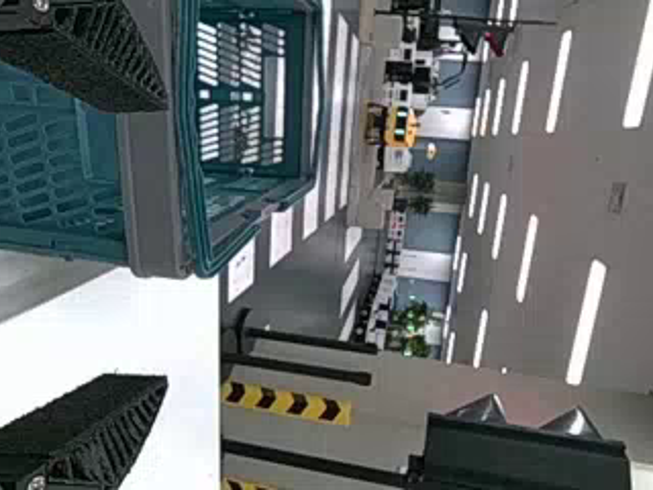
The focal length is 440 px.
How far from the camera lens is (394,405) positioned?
258.5 centimetres

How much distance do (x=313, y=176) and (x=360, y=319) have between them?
9.372m

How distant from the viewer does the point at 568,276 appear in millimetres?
4562

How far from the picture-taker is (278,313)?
12.071 feet

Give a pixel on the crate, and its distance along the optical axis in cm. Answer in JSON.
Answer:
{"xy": [152, 192], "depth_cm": 23.4}

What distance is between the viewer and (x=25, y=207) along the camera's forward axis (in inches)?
10.50

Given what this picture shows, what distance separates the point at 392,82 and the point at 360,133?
2514mm

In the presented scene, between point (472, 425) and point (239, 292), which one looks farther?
point (239, 292)

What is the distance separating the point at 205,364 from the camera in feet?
2.147

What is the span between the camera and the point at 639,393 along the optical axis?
2949 mm

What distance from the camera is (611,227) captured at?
372.0 centimetres

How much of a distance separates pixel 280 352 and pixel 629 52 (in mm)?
3894

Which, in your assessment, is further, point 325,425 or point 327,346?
point 327,346

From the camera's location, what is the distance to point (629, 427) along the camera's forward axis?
2458 millimetres

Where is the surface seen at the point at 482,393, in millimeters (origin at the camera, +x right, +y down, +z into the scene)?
(991, 942, 2788)

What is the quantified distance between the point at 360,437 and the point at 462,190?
976.1 cm

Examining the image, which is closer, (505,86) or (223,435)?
(223,435)

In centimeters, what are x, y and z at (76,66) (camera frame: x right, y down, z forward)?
(-9.7, -7.0, 17.3)
